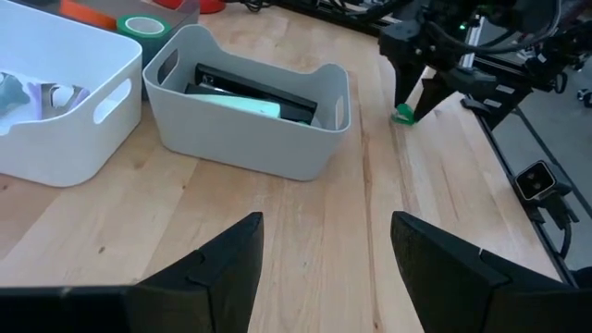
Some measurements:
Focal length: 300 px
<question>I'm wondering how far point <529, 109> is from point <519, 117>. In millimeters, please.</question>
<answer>289 millimeters.</answer>
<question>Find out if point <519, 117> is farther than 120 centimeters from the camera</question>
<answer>Yes.</answer>
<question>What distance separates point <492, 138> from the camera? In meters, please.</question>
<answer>0.510 meters.</answer>
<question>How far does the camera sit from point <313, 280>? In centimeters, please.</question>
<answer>26.0 centimeters.</answer>
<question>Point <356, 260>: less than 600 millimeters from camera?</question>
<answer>Yes.</answer>
